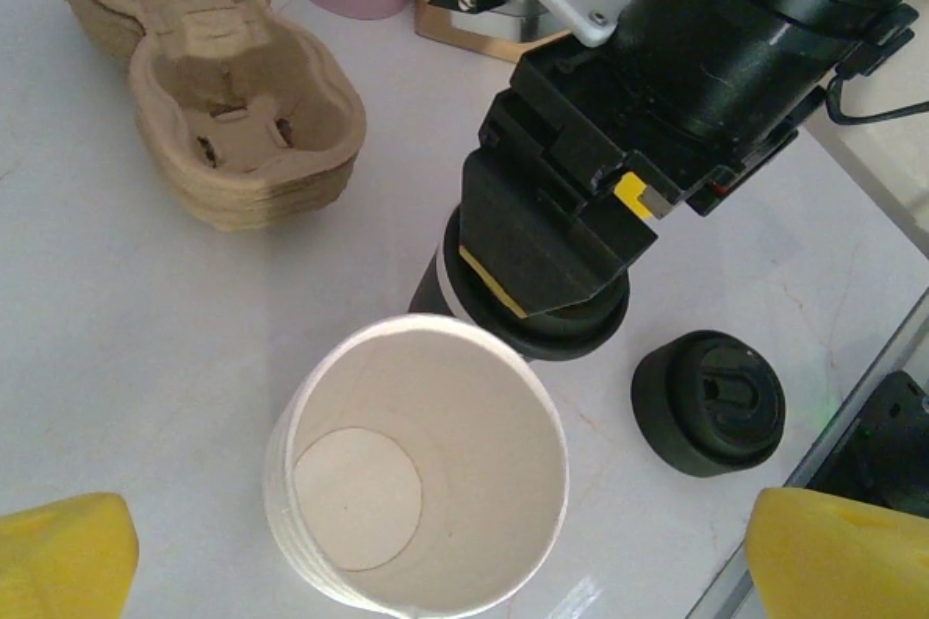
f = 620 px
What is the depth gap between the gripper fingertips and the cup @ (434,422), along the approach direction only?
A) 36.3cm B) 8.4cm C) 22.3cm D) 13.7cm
D
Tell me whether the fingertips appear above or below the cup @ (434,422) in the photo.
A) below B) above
A
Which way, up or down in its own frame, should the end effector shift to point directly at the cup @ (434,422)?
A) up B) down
B
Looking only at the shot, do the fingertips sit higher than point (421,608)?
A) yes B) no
A
